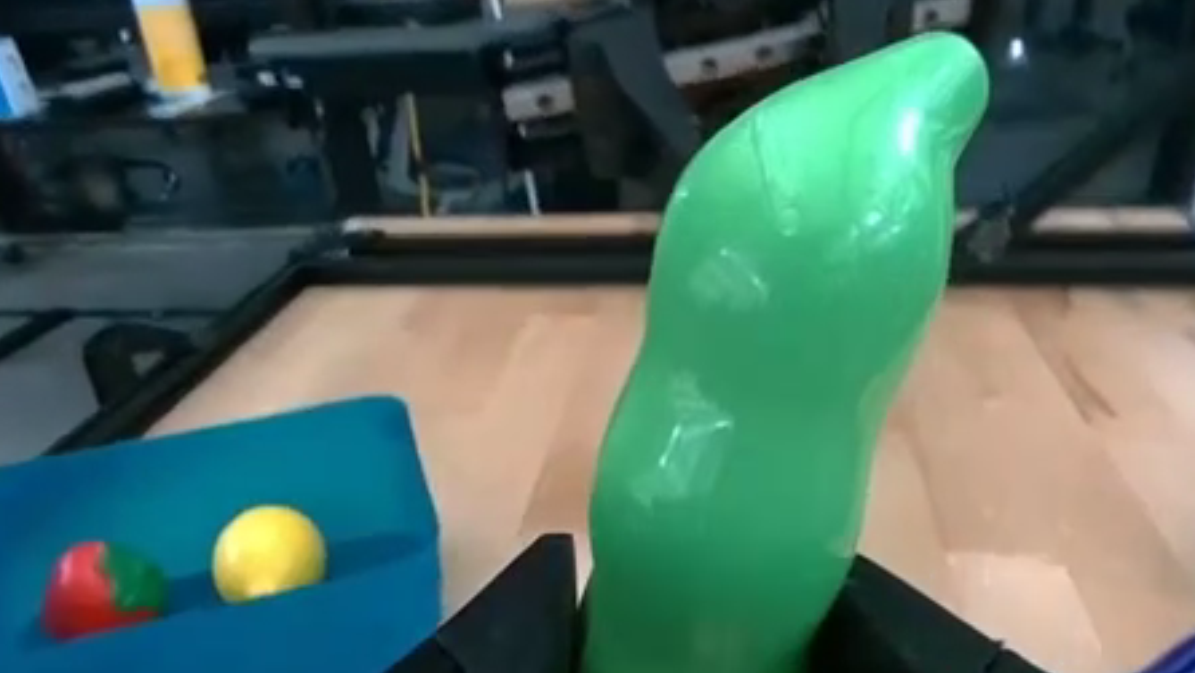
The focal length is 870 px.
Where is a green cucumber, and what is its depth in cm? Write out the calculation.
Pixel: (772, 446)
Opposite edges: (623, 387), (873, 458)
Size in pixels = √((873 − 623)² + (458 − 387)²) = 260 px
True size ≈ 2.5 cm
Distance = focal length × true size ÷ size in pixels = 870 × 2.5 ÷ 260 = 8.4 cm
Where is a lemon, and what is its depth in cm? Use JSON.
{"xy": [269, 551], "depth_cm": 33.5}
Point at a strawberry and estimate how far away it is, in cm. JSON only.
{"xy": [103, 588], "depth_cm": 32.2}
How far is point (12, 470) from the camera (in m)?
0.338
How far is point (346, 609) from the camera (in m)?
0.279
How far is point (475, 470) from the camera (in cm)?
44.7
